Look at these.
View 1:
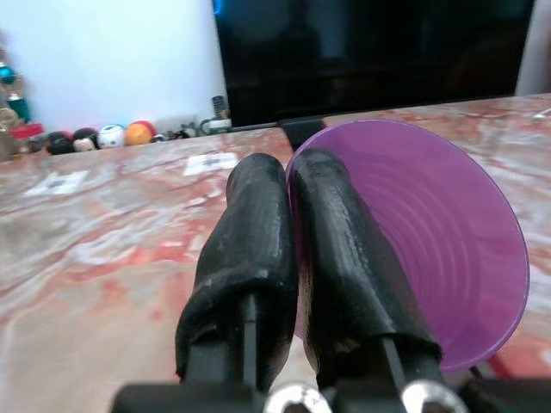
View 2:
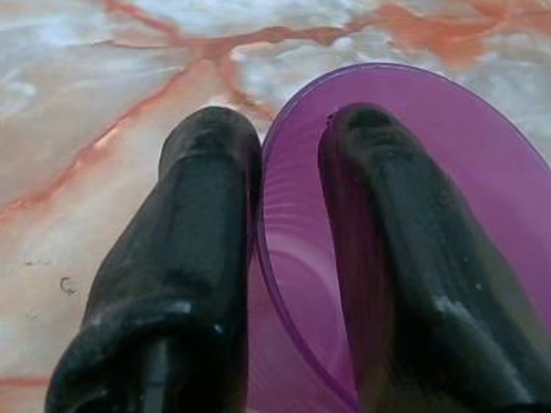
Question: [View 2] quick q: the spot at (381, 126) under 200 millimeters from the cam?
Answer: yes

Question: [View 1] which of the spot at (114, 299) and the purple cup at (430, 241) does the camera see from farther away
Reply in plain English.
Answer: The spot at (114, 299) is more distant.

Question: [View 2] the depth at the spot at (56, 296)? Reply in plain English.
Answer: I'd say 176 millimeters.

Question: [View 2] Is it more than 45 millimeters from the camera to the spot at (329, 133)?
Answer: yes

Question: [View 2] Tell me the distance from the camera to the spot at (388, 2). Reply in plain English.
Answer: About 312 millimeters.

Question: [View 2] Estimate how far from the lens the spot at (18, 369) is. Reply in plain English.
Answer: Roughly 161 millimeters from the viewpoint.

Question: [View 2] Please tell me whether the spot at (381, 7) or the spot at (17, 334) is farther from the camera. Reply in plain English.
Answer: The spot at (381, 7) is further.

